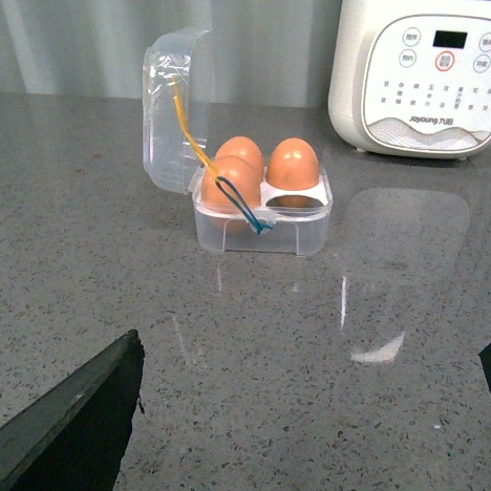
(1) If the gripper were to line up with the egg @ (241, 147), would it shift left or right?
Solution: left
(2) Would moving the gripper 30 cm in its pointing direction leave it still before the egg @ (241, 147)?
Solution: nope
